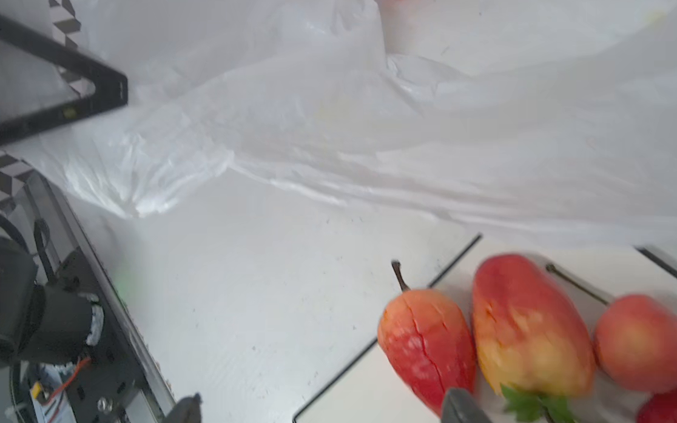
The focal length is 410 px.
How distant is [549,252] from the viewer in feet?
0.864

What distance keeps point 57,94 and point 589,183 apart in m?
0.305

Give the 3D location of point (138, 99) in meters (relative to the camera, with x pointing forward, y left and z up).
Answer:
(0.197, 0.104, 0.055)

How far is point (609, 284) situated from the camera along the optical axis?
24.8 centimetres

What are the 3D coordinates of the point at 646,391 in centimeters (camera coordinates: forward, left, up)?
(20.2, -13.3, -7.3)

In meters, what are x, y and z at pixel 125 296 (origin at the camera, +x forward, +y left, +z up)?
(0.372, 0.203, -0.075)

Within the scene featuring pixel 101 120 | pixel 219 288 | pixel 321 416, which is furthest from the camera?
pixel 219 288

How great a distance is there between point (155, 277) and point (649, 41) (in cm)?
41.7

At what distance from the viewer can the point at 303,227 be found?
1.091 ft

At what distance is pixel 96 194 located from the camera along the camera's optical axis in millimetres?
194

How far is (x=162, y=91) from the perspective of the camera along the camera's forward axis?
207mm

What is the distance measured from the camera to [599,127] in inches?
11.08

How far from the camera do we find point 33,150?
18.5 centimetres

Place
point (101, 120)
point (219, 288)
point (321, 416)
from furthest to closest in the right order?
1. point (219, 288)
2. point (321, 416)
3. point (101, 120)

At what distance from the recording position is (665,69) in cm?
28.1

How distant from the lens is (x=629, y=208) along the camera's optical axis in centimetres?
25.9

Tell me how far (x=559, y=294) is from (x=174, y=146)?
0.663 feet

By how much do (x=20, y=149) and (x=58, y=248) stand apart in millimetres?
305

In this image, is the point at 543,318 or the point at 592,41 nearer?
the point at 543,318

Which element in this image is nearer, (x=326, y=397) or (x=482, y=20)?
(x=326, y=397)

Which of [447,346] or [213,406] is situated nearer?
[447,346]

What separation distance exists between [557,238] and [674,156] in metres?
0.082

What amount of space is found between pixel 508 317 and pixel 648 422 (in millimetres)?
68
